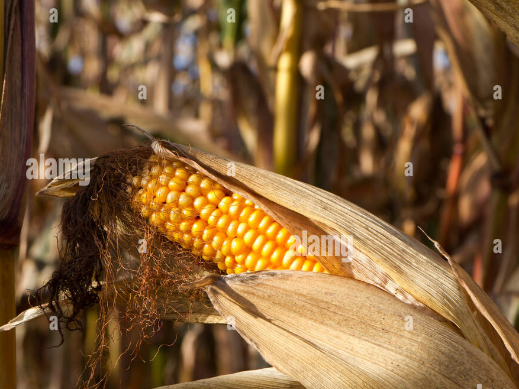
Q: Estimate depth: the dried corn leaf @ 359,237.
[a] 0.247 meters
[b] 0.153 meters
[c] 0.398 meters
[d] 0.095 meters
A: c
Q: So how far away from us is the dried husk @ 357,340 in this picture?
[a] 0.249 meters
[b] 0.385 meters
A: b
